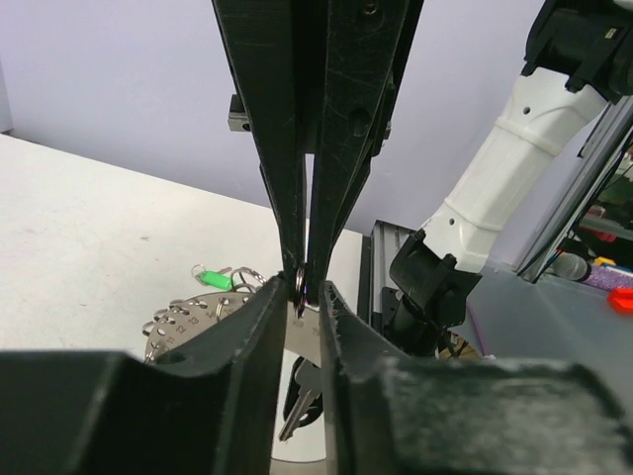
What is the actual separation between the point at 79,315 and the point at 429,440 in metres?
0.475

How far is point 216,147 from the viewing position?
715 millimetres

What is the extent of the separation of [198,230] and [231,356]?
55.4 centimetres

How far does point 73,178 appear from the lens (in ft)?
2.095

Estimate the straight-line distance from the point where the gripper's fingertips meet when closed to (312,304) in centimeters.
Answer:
1.5

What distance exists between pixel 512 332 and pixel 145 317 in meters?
0.510

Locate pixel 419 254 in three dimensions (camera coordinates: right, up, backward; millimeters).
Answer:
(114, -14, -420)

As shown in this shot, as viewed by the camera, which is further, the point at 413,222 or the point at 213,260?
the point at 413,222

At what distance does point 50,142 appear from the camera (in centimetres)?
75.4

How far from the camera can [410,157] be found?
0.681 meters

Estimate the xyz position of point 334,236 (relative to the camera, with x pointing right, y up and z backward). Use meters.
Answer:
(0.008, 0.002, -0.156)

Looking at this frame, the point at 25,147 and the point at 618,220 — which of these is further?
the point at 618,220

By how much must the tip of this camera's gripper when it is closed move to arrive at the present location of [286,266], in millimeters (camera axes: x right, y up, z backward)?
(-6, 7, -10)

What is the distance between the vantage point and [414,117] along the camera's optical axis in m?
0.645

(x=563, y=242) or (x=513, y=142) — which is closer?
(x=513, y=142)

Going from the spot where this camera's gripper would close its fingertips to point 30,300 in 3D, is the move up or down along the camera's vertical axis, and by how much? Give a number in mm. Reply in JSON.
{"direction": "down", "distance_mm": 47}

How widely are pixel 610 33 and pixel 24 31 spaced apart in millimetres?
829

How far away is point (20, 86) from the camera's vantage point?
705 mm

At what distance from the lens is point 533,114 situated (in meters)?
0.343

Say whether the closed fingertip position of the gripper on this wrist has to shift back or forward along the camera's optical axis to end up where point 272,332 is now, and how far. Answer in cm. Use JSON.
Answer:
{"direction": "back", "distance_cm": 4.6}

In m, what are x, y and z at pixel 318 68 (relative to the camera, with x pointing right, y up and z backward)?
(0.002, 0.058, -0.131)

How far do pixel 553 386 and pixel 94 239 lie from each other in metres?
0.589

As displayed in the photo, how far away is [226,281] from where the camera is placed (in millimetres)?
515

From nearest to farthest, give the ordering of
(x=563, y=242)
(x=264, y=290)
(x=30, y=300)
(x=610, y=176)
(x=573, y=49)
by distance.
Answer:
(x=264, y=290)
(x=573, y=49)
(x=30, y=300)
(x=610, y=176)
(x=563, y=242)

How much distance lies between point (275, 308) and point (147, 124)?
27.72 inches

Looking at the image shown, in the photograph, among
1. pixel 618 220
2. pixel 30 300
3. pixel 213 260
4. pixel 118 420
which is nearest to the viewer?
pixel 118 420

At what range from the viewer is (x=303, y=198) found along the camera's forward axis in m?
0.150
